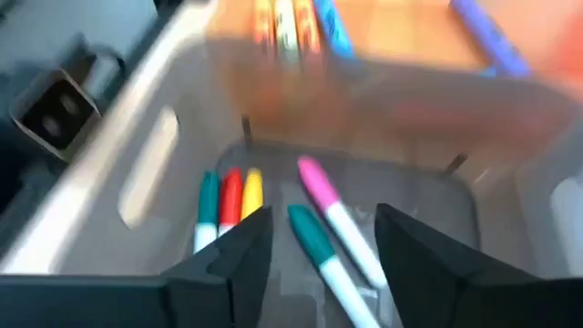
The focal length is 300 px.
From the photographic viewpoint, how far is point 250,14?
0.825 feet

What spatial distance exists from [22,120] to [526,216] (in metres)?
0.289

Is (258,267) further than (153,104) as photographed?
No

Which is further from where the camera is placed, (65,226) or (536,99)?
(65,226)

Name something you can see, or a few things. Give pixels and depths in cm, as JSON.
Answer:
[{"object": "teal marker", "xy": [319, 251], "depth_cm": 15.6}, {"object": "pink marker", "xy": [332, 210], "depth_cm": 16.9}]

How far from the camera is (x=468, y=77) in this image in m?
0.139

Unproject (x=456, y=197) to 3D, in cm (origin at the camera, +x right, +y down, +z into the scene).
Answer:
(10.4, 2.0, 18.6)

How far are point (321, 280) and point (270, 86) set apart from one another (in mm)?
110

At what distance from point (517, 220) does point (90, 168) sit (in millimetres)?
270

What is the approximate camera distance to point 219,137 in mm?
191

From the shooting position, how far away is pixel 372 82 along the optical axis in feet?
0.496

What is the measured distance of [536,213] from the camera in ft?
0.540

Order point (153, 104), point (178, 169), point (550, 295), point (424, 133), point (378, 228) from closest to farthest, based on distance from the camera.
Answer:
1. point (550, 295)
2. point (378, 228)
3. point (153, 104)
4. point (178, 169)
5. point (424, 133)

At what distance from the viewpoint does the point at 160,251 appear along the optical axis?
14.4 cm

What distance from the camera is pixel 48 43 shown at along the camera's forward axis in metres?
0.254

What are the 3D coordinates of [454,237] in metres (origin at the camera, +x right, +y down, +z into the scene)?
(0.095, 0.042, 0.173)

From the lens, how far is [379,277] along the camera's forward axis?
156 millimetres

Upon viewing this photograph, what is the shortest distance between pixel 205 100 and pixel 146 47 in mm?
135
